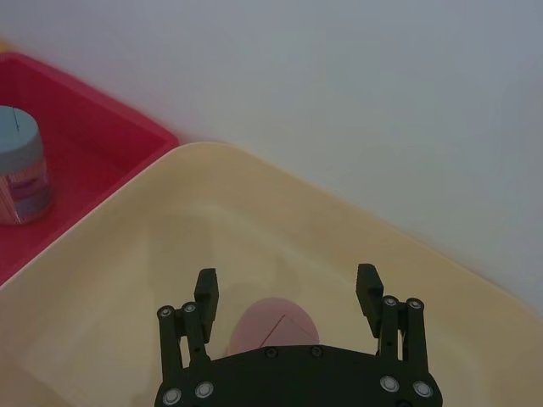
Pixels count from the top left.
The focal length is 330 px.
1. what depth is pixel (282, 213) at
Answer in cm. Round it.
Approx. 30 centimeters.
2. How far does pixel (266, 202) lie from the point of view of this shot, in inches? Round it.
Approx. 12 inches.
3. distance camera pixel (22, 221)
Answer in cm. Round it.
Approx. 26 centimeters.
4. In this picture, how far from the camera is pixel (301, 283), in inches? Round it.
Approx. 12 inches.
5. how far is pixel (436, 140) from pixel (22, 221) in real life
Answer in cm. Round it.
Approx. 32 centimeters.
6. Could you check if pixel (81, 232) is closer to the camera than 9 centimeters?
No.
